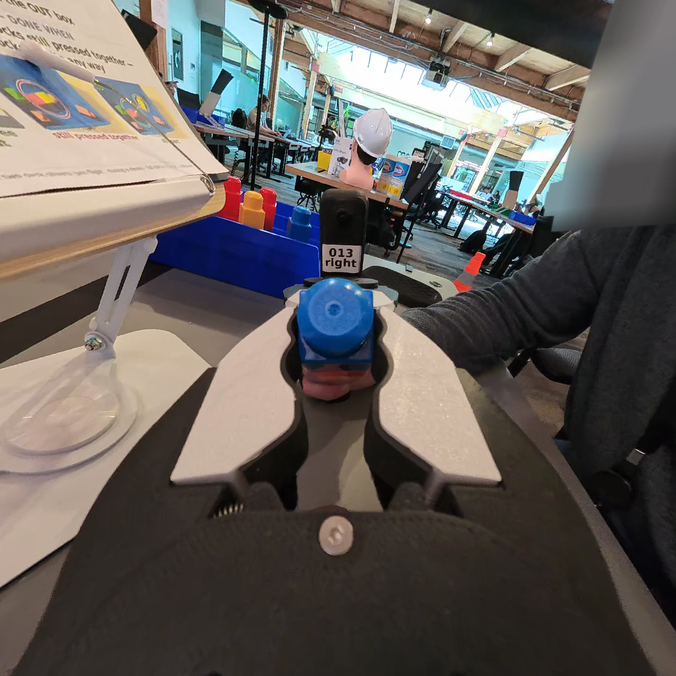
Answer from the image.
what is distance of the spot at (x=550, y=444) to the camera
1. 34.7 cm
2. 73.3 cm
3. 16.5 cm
1
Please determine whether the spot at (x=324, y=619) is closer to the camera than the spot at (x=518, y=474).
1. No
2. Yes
2
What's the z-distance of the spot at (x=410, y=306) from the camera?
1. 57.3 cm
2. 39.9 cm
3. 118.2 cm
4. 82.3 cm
1
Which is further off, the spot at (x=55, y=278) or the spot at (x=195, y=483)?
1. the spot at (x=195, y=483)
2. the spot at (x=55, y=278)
2
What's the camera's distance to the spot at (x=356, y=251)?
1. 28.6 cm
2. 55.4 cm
1
